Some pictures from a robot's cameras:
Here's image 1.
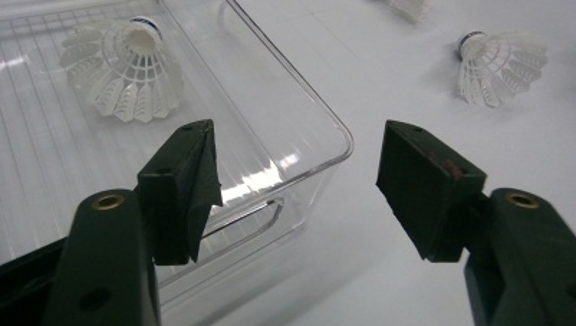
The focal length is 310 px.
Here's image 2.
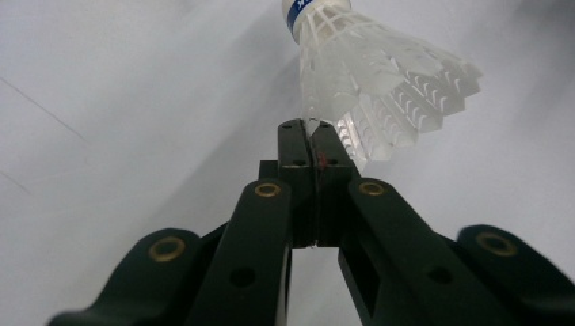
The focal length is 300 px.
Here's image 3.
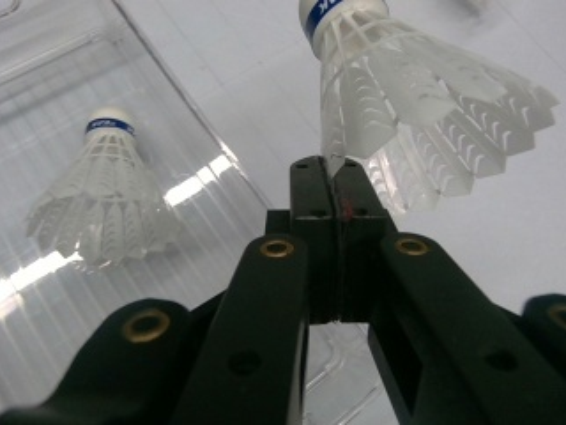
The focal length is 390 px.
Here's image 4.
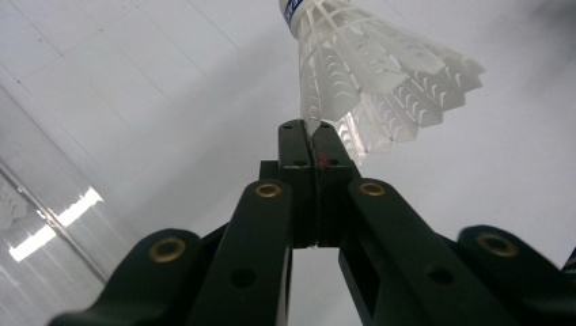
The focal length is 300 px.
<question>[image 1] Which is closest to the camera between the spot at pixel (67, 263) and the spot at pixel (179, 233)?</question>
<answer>the spot at pixel (67, 263)</answer>
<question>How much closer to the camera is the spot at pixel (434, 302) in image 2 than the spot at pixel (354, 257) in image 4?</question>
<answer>3.4 cm</answer>
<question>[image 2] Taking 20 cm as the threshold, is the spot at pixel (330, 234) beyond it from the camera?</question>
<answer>no</answer>
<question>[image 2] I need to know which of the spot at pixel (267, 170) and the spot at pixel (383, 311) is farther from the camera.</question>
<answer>the spot at pixel (267, 170)</answer>
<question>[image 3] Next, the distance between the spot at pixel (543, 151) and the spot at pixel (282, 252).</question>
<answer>approximately 36.2 cm</answer>
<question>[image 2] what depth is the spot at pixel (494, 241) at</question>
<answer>approximately 6.3 cm</answer>
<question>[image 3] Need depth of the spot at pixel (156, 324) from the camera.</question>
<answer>approximately 6.2 cm</answer>
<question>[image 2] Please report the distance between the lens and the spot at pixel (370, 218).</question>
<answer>approximately 6.7 cm</answer>
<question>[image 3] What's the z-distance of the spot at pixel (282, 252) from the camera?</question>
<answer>approximately 7.8 cm</answer>
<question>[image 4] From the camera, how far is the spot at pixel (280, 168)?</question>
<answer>approximately 8.9 cm</answer>
